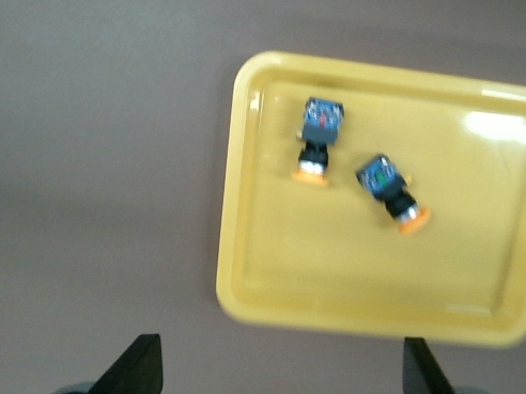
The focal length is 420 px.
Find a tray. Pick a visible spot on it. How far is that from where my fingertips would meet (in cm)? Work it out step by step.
Where the fingertips would meet: pixel (286, 346), depth ≈ 16.4 cm
Tray: pixel (397, 280), depth ≈ 44.9 cm
Ahead = object depth - fingertip depth = 44.9 - 16.4 = 28.5 cm
Right of the fingertips ≈ 10.1 cm
Down from the fingertips ≈ 3.2 cm
Distance = √(ahead² + right² + down²) = √(28.5² + 10.1² + 3.2²) = 30.4 cm
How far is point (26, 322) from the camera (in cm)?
44.4
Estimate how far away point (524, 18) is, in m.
0.40
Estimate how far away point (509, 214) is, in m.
0.44
